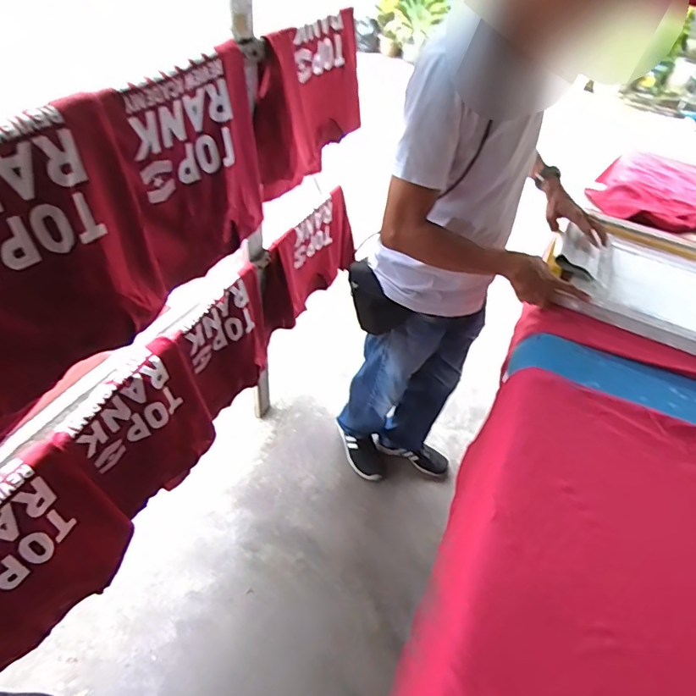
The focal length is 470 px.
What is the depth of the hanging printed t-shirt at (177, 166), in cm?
90.6
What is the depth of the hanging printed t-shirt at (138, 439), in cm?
105.8
